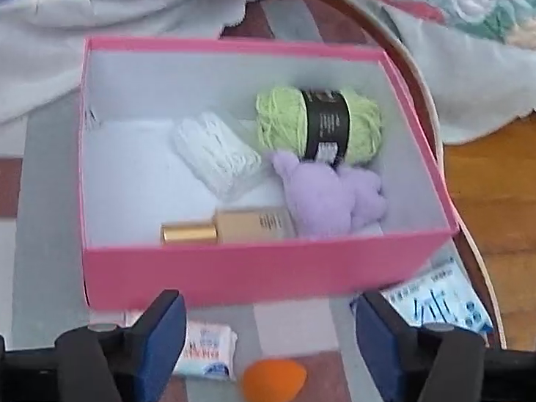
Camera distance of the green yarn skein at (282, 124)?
49.3 centimetres
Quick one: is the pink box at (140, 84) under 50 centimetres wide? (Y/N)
Y
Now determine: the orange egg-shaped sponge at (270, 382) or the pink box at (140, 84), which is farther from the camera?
The pink box
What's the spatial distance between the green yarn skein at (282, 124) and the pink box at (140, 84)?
13.6 centimetres
